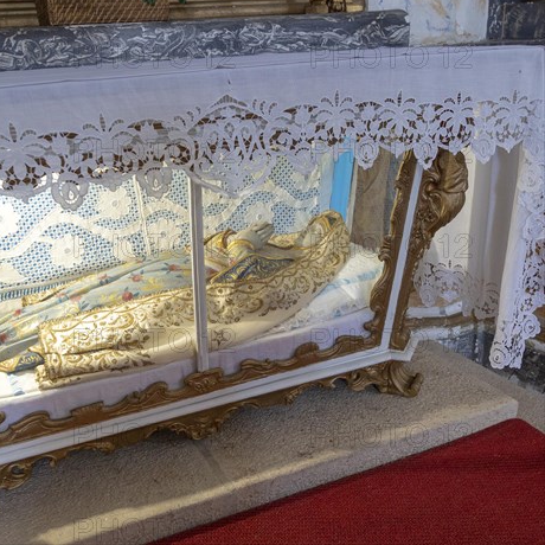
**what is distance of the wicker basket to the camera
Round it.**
2.6 meters

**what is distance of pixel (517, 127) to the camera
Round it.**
2.5 meters

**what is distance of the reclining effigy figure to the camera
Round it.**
2.7 meters

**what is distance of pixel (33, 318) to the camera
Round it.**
2.6 meters

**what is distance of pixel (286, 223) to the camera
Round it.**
2.7 meters

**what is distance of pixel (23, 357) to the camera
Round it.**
2.6 meters

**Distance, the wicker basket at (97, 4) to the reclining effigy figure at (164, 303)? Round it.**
0.8 meters

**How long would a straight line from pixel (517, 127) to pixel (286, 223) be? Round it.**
0.7 meters

